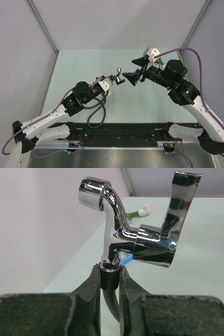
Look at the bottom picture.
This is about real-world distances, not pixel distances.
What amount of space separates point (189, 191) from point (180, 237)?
1.603 ft

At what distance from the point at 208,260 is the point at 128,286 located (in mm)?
444

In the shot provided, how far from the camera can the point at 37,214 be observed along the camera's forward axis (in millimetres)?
570

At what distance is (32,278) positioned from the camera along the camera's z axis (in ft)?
2.048

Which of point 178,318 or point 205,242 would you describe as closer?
point 178,318

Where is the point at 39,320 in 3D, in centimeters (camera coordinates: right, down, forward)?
(-1.7, 1.6, 3.1)

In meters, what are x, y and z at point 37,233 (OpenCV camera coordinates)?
(-0.328, -0.086, 0.589)

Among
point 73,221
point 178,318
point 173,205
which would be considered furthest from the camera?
point 73,221

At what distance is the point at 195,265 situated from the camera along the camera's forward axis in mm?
434

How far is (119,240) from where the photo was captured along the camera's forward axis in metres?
0.109

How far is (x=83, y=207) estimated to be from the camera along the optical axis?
27.93 inches

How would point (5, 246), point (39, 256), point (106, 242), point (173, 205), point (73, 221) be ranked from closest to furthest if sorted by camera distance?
1. point (173, 205)
2. point (106, 242)
3. point (5, 246)
4. point (39, 256)
5. point (73, 221)

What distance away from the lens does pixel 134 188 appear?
885 mm

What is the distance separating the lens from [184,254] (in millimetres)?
475

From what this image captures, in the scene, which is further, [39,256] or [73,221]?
[73,221]

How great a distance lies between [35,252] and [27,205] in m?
0.196

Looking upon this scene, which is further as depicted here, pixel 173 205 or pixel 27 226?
pixel 27 226

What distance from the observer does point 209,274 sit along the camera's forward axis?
0.402 m

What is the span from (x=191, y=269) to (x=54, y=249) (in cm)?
58.4

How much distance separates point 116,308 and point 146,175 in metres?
0.807

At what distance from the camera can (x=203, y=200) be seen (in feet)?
1.921

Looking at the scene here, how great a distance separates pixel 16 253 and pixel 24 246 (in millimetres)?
41

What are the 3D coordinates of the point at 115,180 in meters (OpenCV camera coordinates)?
(0.015, -0.432, 0.808)
